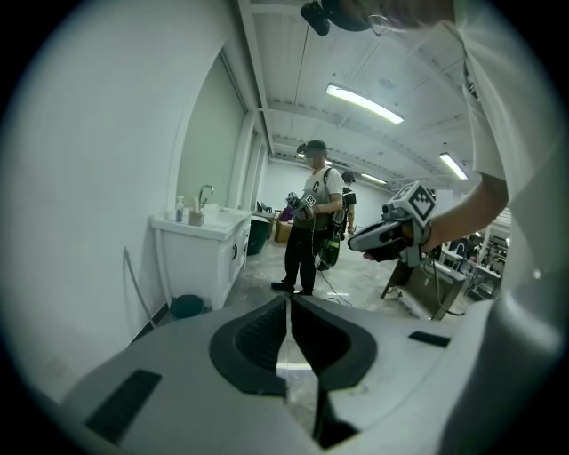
<question>So how far away from us is point 261,256 in this picture?</question>
<answer>2.45 m</answer>
<question>If I'm looking through this camera, how far away is point 213,111?</question>
<answer>1.18 m</answer>
<question>For this image, determine the depth of point 266,262.</question>
<answer>2.24 m</answer>
<question>How far do you reckon point 178,311 is from point 261,256?</question>
<answer>1.77 m</answer>
<question>From the camera, how far is point 178,311?</question>
<answer>0.70 m</answer>
